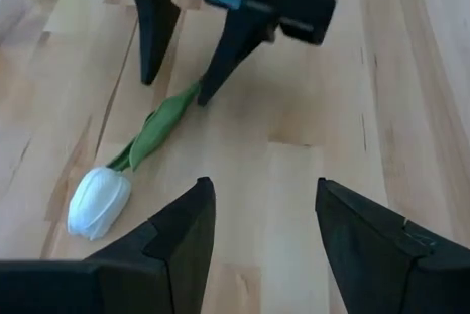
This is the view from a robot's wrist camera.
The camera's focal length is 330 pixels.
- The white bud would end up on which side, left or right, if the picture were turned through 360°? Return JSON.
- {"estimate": "left"}
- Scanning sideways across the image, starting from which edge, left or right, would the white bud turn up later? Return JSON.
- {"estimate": "right"}
